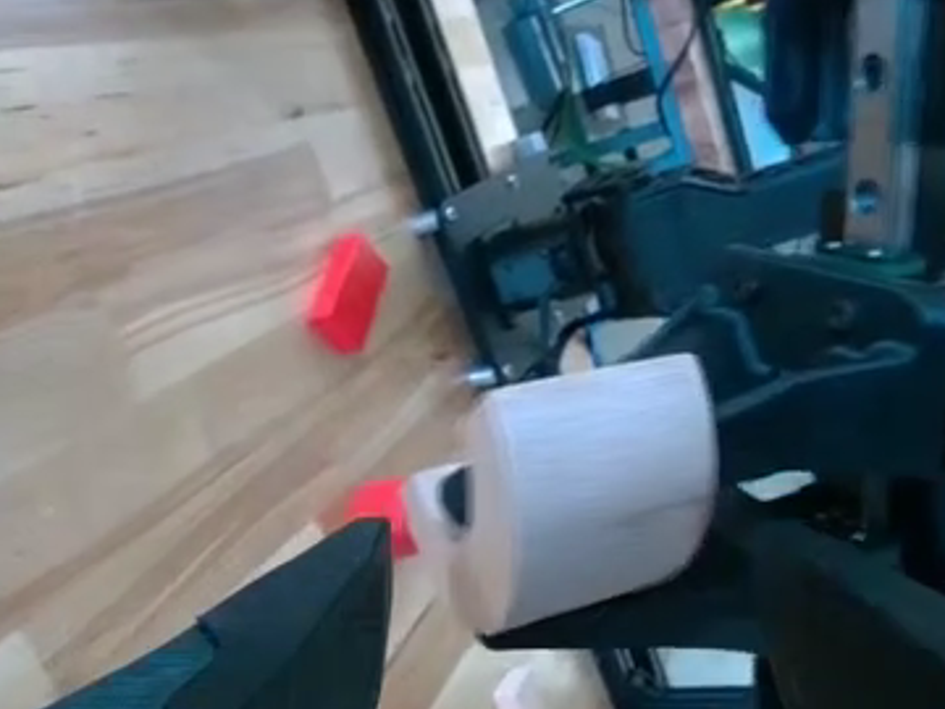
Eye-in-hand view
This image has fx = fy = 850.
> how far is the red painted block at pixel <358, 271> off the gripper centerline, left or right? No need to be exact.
Left by 93 millimeters.
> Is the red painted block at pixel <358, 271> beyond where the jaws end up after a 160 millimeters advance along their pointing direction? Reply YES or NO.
YES.
